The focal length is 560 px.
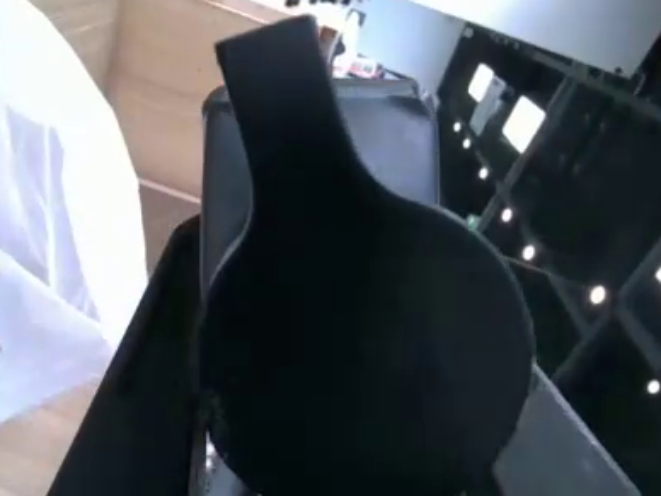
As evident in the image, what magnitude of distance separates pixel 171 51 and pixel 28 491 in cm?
53.9

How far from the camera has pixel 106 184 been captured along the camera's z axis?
34.7 cm

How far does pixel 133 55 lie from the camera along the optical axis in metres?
0.706

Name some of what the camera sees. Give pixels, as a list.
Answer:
- packet (396,120)

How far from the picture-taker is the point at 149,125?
0.739 metres

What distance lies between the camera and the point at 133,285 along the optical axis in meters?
0.399

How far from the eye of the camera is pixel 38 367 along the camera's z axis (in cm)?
40.9

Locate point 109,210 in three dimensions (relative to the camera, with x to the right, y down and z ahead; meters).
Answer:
(-0.148, -0.026, 0.358)

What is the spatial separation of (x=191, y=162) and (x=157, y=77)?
0.396 ft

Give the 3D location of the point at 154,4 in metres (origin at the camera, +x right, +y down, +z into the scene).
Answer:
(-0.222, -0.308, 0.684)

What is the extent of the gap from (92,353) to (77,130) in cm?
18.0

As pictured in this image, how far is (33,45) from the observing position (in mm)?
274

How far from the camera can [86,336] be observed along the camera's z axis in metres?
0.401

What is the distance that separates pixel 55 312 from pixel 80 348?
34 mm

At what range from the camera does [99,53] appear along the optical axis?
664 millimetres
